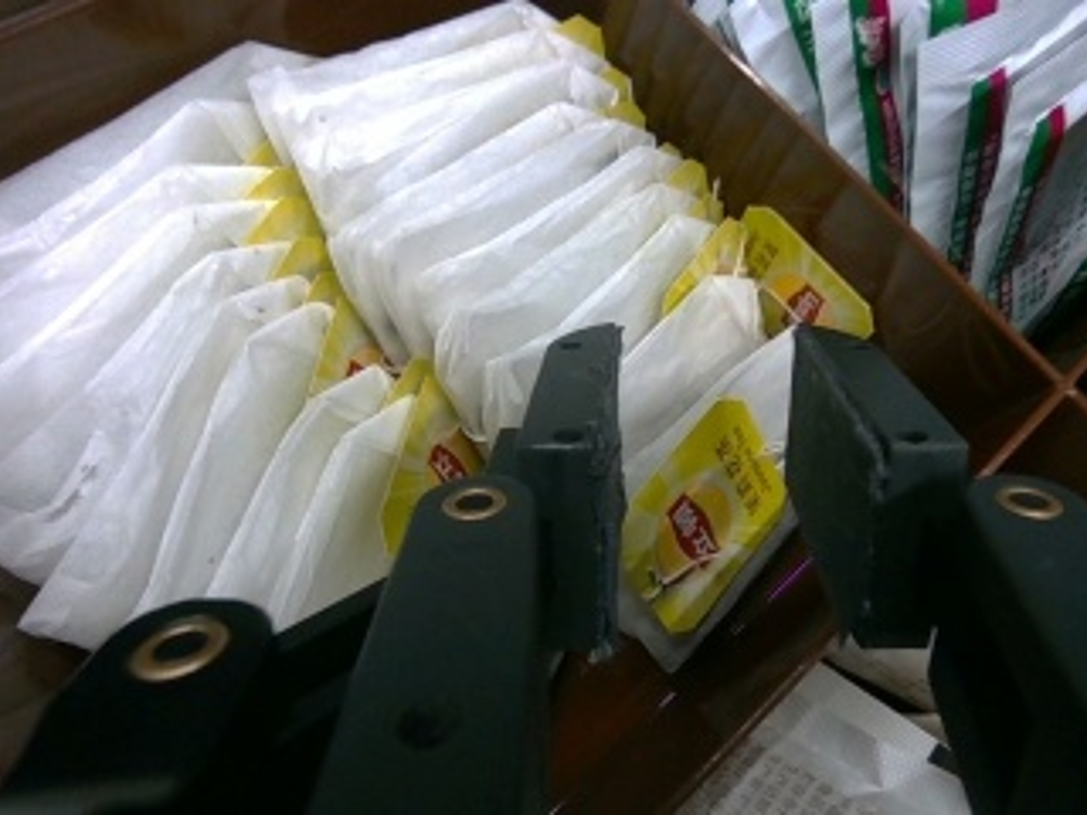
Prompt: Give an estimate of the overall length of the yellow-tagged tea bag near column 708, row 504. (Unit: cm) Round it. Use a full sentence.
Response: The span of the yellow-tagged tea bag near column 708, row 504 along its longest direction is 3 cm.

